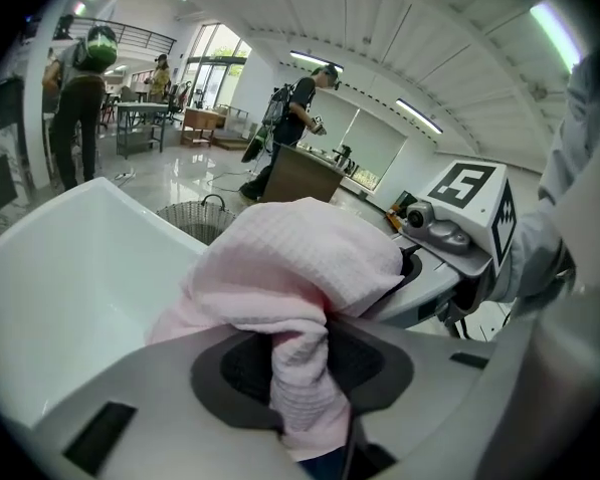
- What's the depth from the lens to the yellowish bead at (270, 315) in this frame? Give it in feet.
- No yellowish bead in this image
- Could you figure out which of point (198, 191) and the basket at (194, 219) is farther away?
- Point (198, 191)
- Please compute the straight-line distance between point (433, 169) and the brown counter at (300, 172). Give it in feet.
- About 17.9 feet
